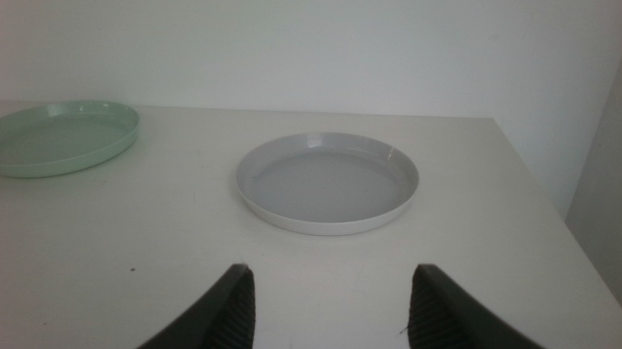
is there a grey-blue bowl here yes
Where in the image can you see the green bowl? (61, 138)
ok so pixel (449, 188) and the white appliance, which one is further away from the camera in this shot not in frame
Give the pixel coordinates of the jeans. not visible
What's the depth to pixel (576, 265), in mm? approx. 356 mm
